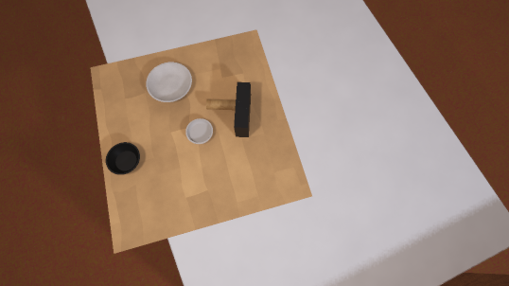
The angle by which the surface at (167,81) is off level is 0 degrees.
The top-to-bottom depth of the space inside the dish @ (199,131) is 10 millimeters.
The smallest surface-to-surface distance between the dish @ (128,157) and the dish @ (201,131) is 89 millimeters.
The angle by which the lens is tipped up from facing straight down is 19 degrees.
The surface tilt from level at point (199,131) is 0 degrees.
